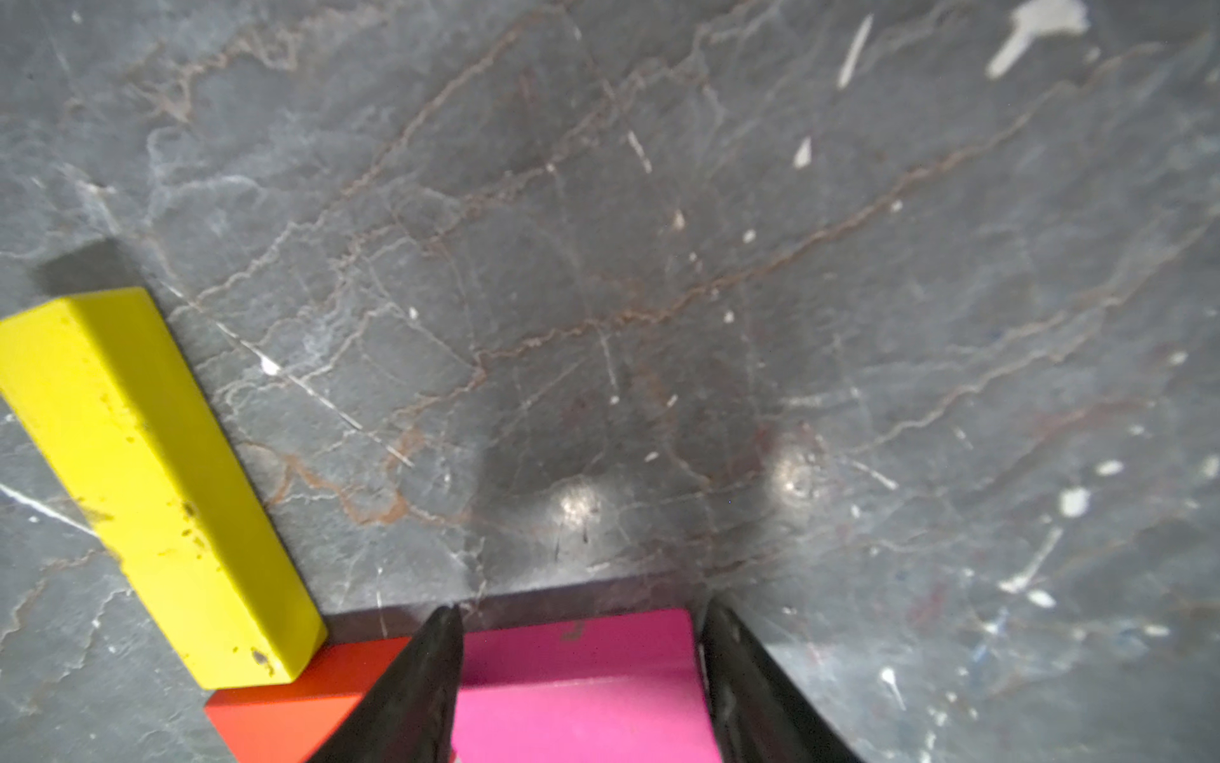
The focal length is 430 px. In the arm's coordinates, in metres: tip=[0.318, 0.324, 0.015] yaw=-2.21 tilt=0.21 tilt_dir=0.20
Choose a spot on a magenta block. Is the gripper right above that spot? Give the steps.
Magenta block: pixel (580, 687)
Spot straight below the gripper: (594, 626)
Offset right in the image ~ -0.001 m
Offset up in the image ~ -0.006 m
Image right, in the arm's axes = (cos(yaw), sin(yaw)) = (cos(-2.21), sin(-2.21)) = (-0.597, -0.803)
Image up, in the arm's axes = (-sin(yaw), cos(yaw)) = (0.803, -0.597)
Move = offset right * image right + offset up * image up = -0.001 * (-0.597, -0.803) + (-0.006) * (0.803, -0.597) = (-0.004, 0.004) m
Target = tip + move = (0.318, 0.324) + (-0.004, 0.004) = (0.314, 0.328) m
Distance to move = sqrt((-0.004)**2 + 0.004**2) = 0.006 m
Lined up (within 0.02 m)? 0.006 < 0.02, so yes
